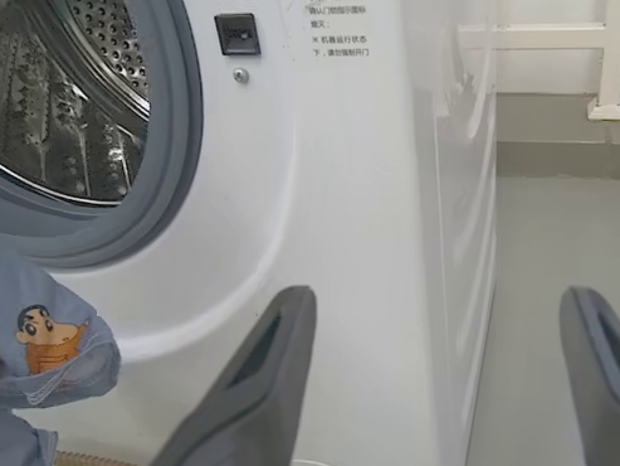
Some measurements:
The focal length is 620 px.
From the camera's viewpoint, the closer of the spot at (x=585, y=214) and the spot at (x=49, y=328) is the spot at (x=49, y=328).
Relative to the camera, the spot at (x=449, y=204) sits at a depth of 16 inches.
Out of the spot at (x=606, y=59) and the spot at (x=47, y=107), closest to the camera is the spot at (x=47, y=107).
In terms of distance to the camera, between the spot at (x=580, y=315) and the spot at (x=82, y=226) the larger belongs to the spot at (x=82, y=226).
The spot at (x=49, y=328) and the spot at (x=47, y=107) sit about 14 inches from each other.
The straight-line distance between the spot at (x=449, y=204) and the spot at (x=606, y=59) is 31 inches.
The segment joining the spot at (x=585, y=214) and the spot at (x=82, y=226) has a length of 31 inches.
